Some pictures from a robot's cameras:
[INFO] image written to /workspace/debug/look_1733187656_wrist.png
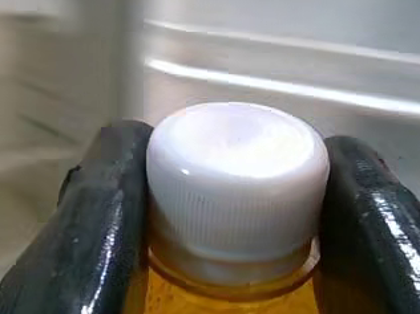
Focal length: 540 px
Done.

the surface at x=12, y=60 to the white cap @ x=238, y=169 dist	33.1 inches
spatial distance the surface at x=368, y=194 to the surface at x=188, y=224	1.0 inches
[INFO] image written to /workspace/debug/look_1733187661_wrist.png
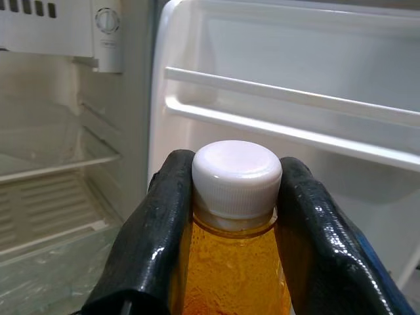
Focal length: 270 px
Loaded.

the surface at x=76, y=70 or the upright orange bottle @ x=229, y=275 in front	the upright orange bottle @ x=229, y=275
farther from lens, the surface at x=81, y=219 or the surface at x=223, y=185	the surface at x=81, y=219
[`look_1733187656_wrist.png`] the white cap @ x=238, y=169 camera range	3.1 inches
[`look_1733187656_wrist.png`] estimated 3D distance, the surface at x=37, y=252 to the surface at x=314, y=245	1.8 inches
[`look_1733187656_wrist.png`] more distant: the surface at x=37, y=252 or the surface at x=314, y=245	the surface at x=314, y=245
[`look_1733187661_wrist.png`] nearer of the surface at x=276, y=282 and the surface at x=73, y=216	the surface at x=276, y=282
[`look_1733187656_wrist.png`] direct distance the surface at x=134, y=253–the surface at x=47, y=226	0.5 inches
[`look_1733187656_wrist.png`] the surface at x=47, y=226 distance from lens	2.7 inches
